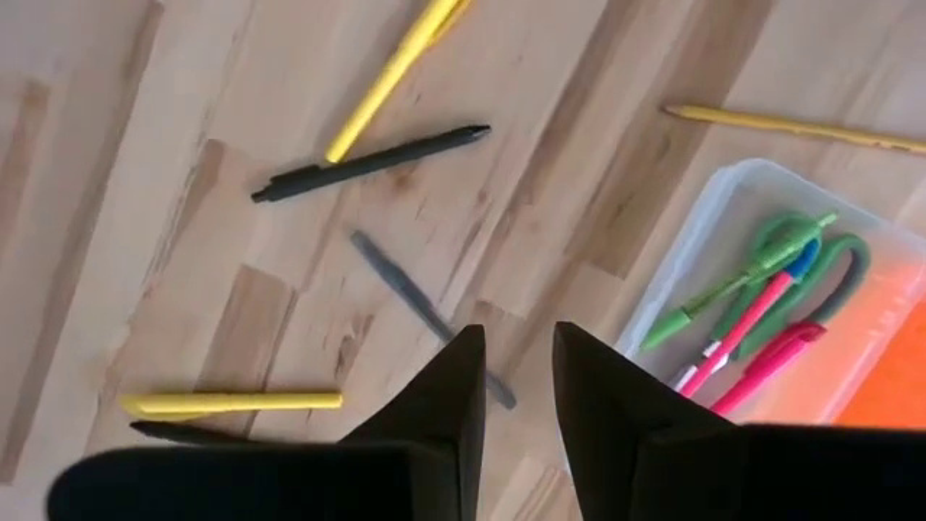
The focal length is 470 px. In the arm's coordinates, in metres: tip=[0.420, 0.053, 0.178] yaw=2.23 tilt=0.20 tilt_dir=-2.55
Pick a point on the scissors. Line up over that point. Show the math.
Scissors: at (864, 265)
Spot straight below the gripper: (484, 246)
Error right in the picture: about 0.228 m
Error up in the picture: about -0.009 m
Picture right, in the arm's axes = (cos(yaw), sin(yaw)) = (cos(2.23), sin(2.23)) = (-0.612, 0.790)
Picture up, in the arm's axes = (-sin(yaw), cos(yaw)) = (-0.790, -0.612)
Move = error right * picture right + error up * picture up = 0.228 * (-0.612, 0.790) + (-0.009) * (-0.790, -0.612) = (-0.132, 0.186) m
New position = tip + move = (0.420, 0.053) + (-0.132, 0.186) = (0.288, 0.239) m
Length of the move = sqrt((-0.132)^2 + 0.186^2) = 0.228 m
Lined up before moving (within 0.02 m)? 0.228 >= 0.02, so no
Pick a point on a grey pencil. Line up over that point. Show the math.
Grey pencil: at (427, 314)
Spot straight below the gripper: (484, 246)
Error right in the picture: about -0.035 m
Error up in the picture: about -0.044 m
Picture right, in the arm's axes = (cos(yaw), sin(yaw)) = (cos(2.23), sin(2.23)) = (-0.612, 0.790)
Picture up, in the arm's axes = (-sin(yaw), cos(yaw)) = (-0.790, -0.612)
Move = error right * picture right + error up * picture up = -0.035 * (-0.612, 0.790) + (-0.044) * (-0.790, -0.612) = (0.056, -0.001) m
New position = tip + move = (0.420, 0.053) + (0.056, -0.001) = (0.476, 0.052) m
Length of the move = sqrt(0.056^2 + (-0.001)^2) = 0.056 m
Lined up before moving (within 0.02 m)? 0.056 >= 0.02, so no
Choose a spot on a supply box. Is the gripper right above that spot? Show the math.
Supply box: at (753, 275)
Spot straight below the gripper: (484, 246)
Error right in the picture: about 0.157 m
Error up in the picture: about -0.014 m
Picture right, in the arm's axes = (cos(yaw), sin(yaw)) = (cos(2.23), sin(2.23)) = (-0.612, 0.790)
Picture up, in the arm's axes = (-sin(yaw), cos(yaw)) = (-0.790, -0.612)
Move = error right * picture right + error up * picture up = 0.157 * (-0.612, 0.790) + (-0.014) * (-0.790, -0.612) = (-0.085, 0.133) m
New position = tip + move = (0.420, 0.053) + (-0.085, 0.133) = (0.335, 0.186) m
Length of the move = sqrt((-0.085)^2 + 0.133^2) = 0.158 m
Lined up (within 0.02 m)? 0.158 >= 0.02, so no
